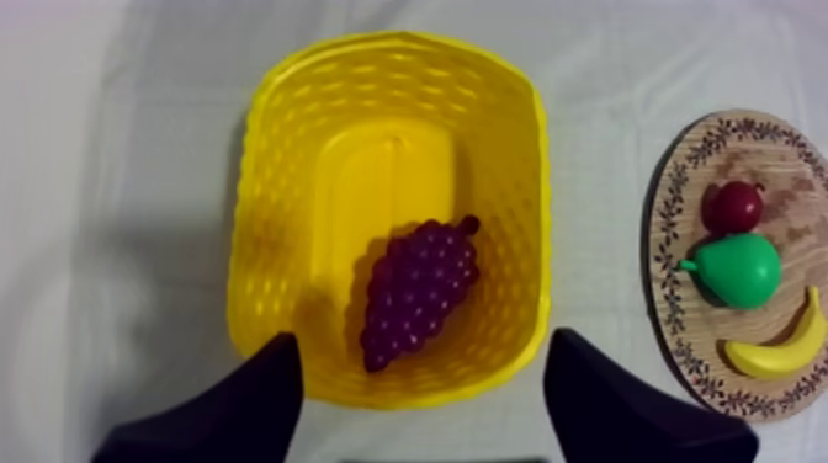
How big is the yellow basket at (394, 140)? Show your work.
Physical size ≈ 18.9 cm
Opposite edges: (235, 220), (547, 220)
Size in pixels = 547 − 235 = 312 px
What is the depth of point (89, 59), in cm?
39.9
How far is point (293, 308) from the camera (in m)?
0.334
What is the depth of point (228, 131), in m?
0.399
